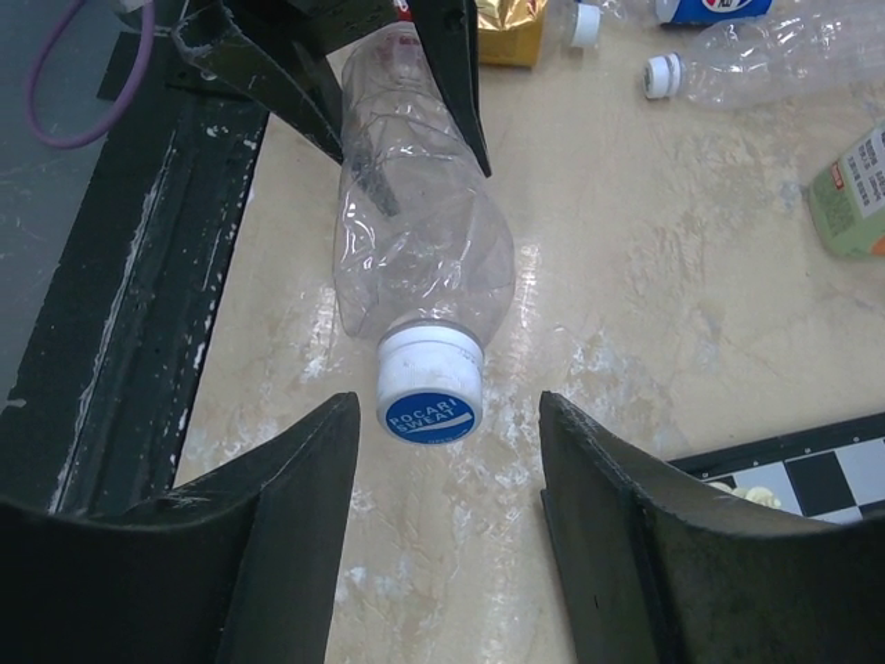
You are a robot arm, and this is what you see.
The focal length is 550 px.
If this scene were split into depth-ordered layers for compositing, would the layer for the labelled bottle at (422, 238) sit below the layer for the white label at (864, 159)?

no

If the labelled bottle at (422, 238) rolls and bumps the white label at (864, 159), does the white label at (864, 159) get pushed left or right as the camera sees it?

right

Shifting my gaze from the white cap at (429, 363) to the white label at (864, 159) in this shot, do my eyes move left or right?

right

